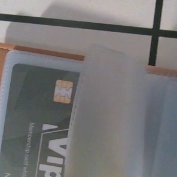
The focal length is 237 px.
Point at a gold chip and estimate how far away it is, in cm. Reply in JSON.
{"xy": [64, 91], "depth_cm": 11.8}
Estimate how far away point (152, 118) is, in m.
0.12
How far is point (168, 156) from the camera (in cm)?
11.9
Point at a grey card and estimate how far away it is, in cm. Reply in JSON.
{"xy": [33, 132], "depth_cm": 11.9}
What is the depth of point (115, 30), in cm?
12.7
